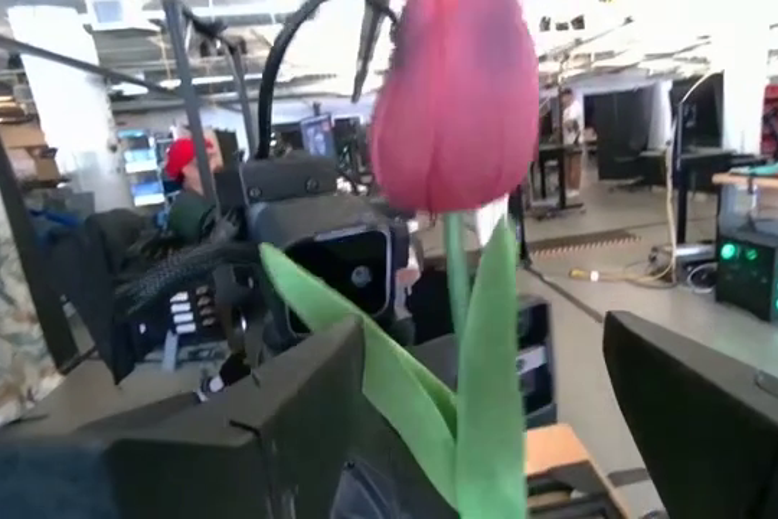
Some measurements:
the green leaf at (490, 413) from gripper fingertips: 1.0 inches
